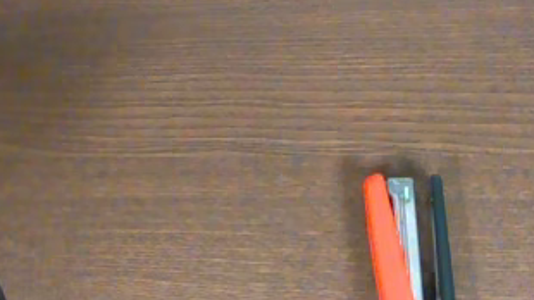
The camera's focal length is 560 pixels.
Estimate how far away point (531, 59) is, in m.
0.318
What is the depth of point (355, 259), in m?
0.297
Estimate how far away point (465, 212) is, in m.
0.296
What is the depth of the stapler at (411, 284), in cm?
27.6
